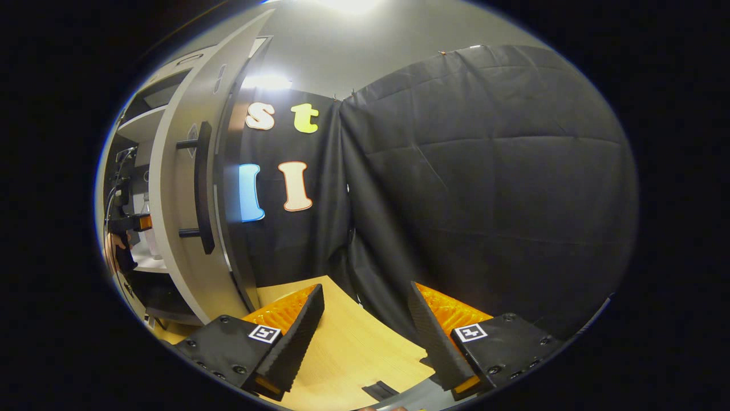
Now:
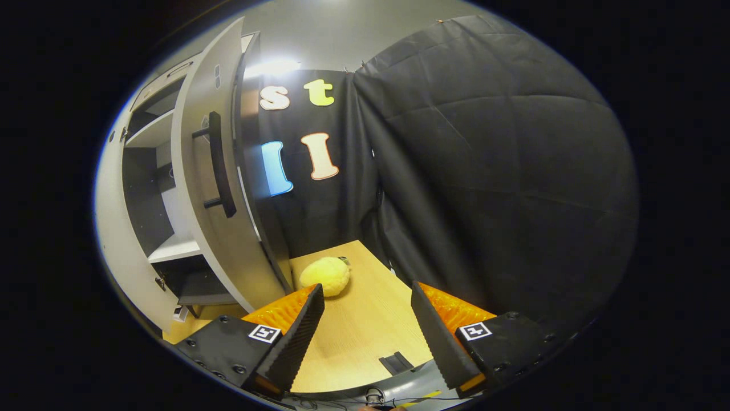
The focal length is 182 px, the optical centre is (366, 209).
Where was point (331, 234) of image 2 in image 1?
[299, 268]
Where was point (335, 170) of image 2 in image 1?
[309, 203]
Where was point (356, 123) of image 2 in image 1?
[336, 155]
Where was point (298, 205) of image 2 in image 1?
[267, 236]
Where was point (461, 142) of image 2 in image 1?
[438, 184]
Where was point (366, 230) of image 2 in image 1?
[335, 267]
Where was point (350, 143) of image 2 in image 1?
[327, 176]
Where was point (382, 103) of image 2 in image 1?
[364, 138]
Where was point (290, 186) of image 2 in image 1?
[261, 214]
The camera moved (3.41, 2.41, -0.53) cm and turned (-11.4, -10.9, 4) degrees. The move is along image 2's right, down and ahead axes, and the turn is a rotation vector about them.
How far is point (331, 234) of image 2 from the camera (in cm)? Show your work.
Match in image 1: (299, 268)
Lens distortion: too large to triangulate
Depth by eye ≈ 106.2 cm
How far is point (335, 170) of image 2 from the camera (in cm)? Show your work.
Match in image 1: (309, 203)
Lens distortion: small
Without the rotation = (309, 203) rotated by (11.4, 10.9, -4) degrees = (343, 170)
Parallax in x = 343 - 335 = 8 px, too small to triangulate
Depth by eye ≈ 105.9 cm
